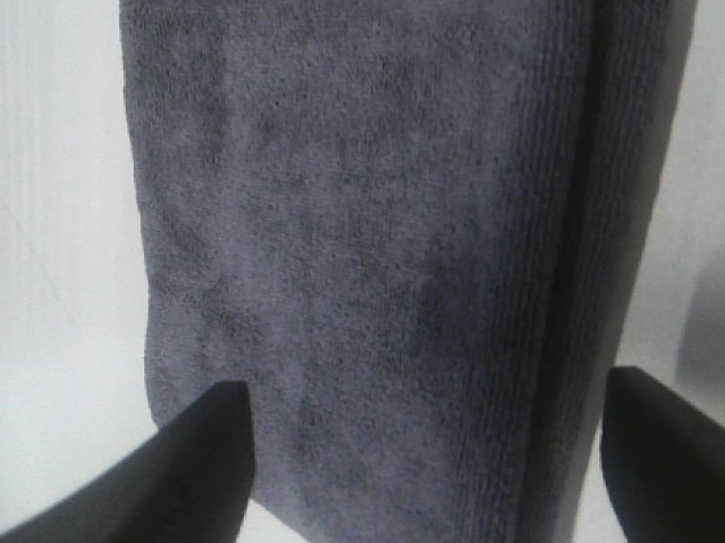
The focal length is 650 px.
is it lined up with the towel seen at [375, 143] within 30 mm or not No
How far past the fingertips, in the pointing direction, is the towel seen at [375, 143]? Something like 46 mm.
